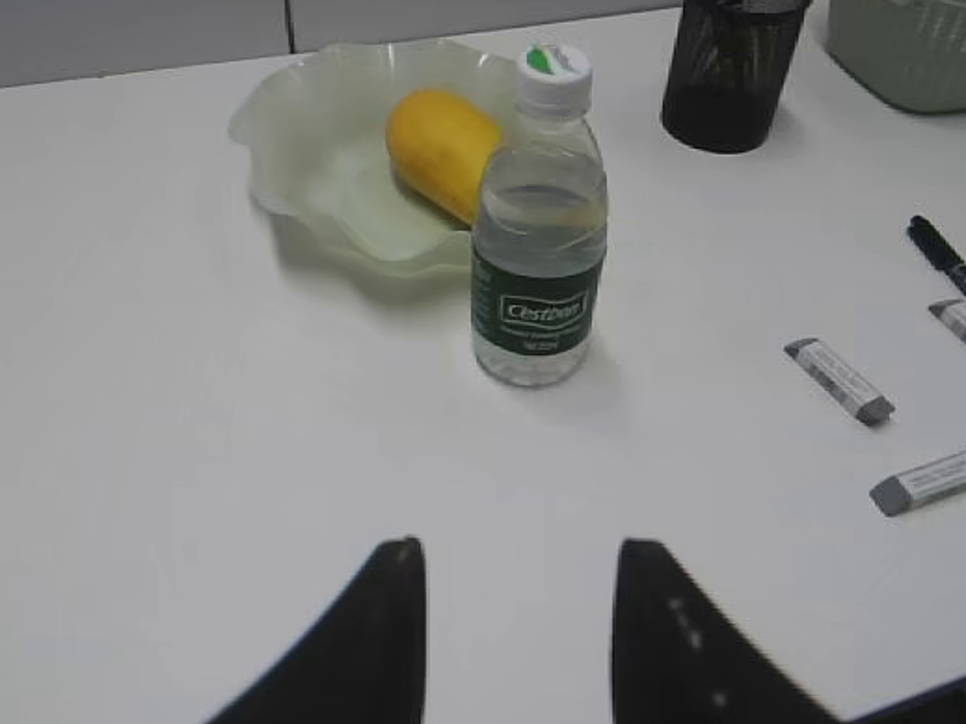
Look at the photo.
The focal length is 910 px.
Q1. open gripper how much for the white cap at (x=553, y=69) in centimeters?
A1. approx. 2.9 cm

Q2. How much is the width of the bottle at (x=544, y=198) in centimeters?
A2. approx. 5.6 cm

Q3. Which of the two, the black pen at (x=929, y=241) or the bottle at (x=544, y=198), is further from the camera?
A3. the black pen

